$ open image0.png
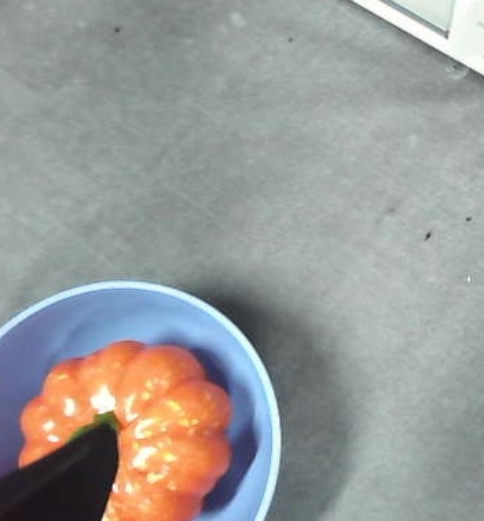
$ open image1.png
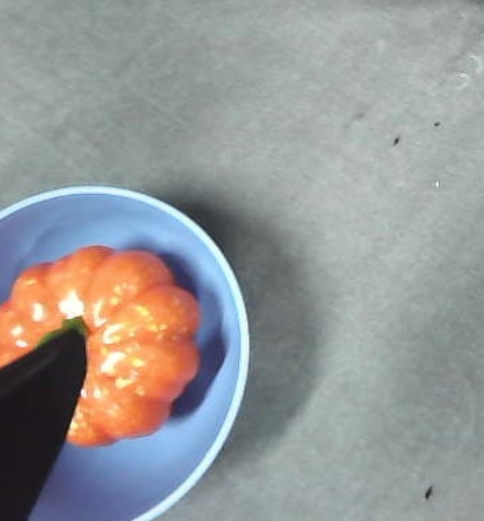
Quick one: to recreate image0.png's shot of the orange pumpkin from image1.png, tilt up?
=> yes
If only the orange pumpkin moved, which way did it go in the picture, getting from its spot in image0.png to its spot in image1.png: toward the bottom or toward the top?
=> toward the top
